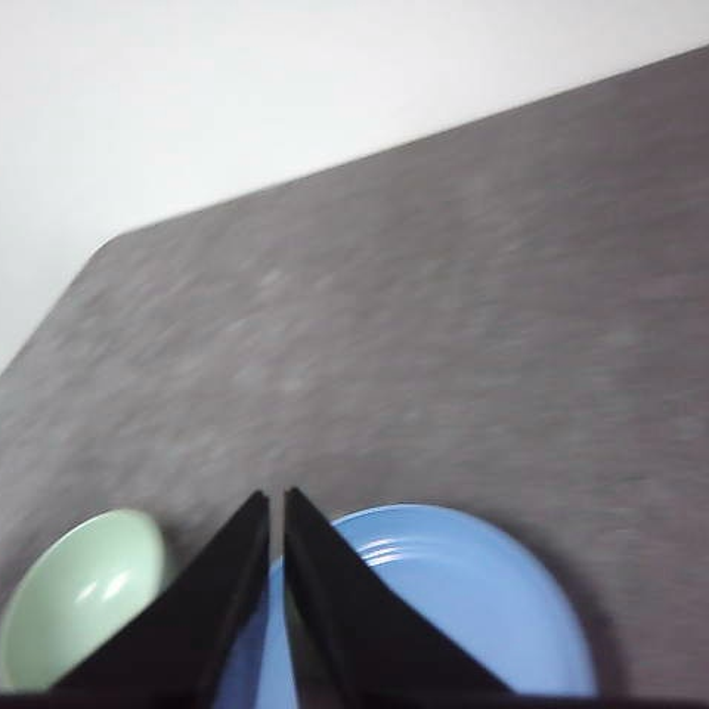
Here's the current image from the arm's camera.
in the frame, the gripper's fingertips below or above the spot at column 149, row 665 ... Above.
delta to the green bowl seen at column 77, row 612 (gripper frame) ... Left: 14.5 centimeters, down: 28.6 centimeters and forward: 28.7 centimeters.
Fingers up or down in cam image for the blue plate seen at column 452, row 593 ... Down.
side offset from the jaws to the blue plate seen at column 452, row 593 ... Right: 9.7 centimeters.
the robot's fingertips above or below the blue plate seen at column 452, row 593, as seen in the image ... Above.
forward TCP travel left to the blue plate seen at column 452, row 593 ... 18.9 centimeters.
